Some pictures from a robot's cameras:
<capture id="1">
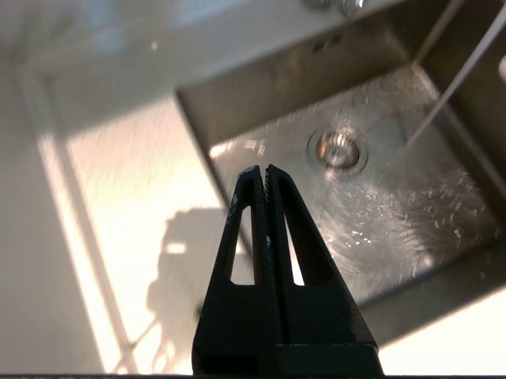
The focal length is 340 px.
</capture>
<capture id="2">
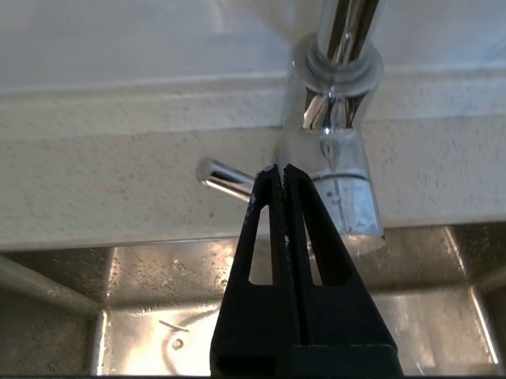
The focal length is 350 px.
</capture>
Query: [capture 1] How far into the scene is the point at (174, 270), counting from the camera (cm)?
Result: 35.1cm.
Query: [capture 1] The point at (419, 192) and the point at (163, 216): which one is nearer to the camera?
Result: The point at (163, 216).
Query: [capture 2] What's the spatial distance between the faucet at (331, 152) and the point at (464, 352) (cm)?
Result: 37.6cm.
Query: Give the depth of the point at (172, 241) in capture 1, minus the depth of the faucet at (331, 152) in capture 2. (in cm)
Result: 18.1cm.
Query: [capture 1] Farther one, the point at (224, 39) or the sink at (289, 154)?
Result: The sink at (289, 154).
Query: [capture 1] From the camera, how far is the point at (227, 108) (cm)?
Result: 54.5cm.
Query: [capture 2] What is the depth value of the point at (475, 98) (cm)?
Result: 25.6cm.
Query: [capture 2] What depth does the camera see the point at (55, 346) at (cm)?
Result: 34.1cm.
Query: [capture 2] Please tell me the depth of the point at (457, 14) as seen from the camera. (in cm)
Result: 19.6cm.
